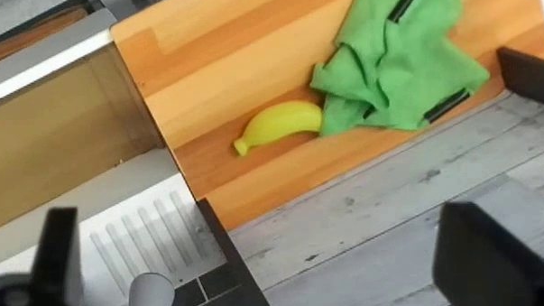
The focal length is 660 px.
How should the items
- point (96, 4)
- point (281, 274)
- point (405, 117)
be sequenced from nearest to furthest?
point (281, 274)
point (405, 117)
point (96, 4)

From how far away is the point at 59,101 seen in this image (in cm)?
68.9

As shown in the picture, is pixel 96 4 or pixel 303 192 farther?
pixel 96 4

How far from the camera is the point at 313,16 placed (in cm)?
64.3

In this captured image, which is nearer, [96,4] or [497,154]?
[497,154]

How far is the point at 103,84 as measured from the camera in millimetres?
696

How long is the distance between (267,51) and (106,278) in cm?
28.4

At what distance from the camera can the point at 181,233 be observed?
682 mm

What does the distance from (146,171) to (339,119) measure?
0.208 m

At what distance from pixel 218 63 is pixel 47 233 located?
0.503 meters

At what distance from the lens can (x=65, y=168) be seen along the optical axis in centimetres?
72.4

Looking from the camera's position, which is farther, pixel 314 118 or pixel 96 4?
pixel 96 4

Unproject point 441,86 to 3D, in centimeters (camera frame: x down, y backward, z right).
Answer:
(-6.4, -67.3, 15.8)

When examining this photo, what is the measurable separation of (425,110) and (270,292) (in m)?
0.234

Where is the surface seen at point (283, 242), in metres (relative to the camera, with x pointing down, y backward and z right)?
(0.086, -0.650, 0.010)

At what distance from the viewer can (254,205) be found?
69.4cm

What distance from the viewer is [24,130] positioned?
68.9 centimetres

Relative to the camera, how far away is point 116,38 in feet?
1.970

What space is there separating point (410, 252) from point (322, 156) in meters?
0.156

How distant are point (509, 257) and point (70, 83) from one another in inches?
23.88

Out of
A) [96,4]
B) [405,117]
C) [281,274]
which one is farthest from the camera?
[96,4]

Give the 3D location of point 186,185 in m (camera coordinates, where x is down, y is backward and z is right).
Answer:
(0.033, -0.665, -0.087)

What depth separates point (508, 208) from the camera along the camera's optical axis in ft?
1.916
